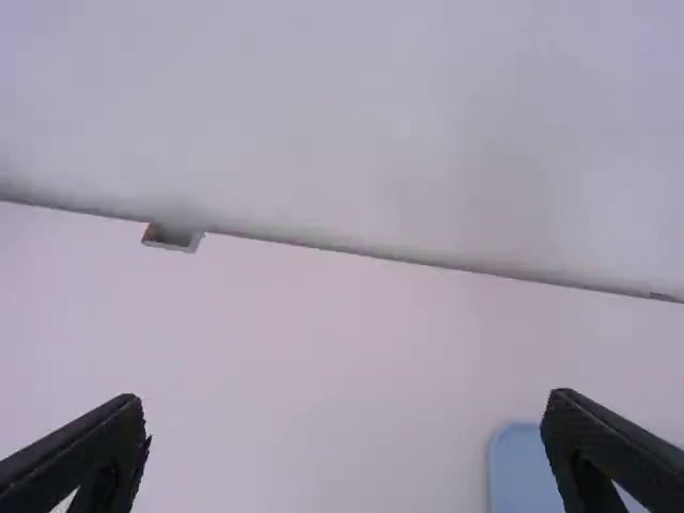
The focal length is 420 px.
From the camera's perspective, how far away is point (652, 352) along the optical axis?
0.431m

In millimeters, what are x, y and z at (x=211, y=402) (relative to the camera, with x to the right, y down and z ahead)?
(-120, 127, 378)

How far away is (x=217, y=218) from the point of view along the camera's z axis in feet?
1.644

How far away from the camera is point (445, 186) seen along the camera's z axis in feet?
1.335

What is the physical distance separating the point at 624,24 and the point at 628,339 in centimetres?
31.5

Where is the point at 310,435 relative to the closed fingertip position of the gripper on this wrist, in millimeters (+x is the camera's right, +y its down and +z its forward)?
(-30, 117, 271)

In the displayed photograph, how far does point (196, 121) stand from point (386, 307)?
0.862 ft

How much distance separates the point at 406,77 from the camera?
323 mm

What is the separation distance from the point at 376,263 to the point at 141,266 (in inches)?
10.25

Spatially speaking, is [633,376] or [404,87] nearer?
[404,87]

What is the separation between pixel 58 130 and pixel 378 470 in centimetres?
45.6

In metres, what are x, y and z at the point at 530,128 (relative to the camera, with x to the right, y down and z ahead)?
(0.154, -0.109, 0.342)

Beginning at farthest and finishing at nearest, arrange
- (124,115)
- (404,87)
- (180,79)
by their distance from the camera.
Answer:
(124,115)
(180,79)
(404,87)

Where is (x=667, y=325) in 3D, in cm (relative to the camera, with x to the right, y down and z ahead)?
(35.3, 7.0, 45.2)

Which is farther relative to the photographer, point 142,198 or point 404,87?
point 142,198

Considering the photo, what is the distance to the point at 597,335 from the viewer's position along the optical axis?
0.440m

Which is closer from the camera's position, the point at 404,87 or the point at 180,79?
the point at 404,87

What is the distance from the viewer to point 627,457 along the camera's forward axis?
6.7cm

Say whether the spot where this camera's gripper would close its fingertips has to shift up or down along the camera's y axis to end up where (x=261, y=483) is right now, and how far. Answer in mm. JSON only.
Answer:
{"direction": "down", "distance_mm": 148}

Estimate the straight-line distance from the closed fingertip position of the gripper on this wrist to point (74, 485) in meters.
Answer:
0.053

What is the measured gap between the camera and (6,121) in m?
0.428

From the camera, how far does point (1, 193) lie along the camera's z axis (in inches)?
20.75

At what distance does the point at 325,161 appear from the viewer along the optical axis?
0.405m

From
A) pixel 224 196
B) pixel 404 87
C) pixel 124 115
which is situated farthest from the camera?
pixel 224 196

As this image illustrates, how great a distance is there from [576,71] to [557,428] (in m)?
0.298

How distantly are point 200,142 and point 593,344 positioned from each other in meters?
0.450

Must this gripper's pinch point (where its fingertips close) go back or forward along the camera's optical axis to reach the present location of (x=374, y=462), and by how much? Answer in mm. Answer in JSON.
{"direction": "forward", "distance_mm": 262}
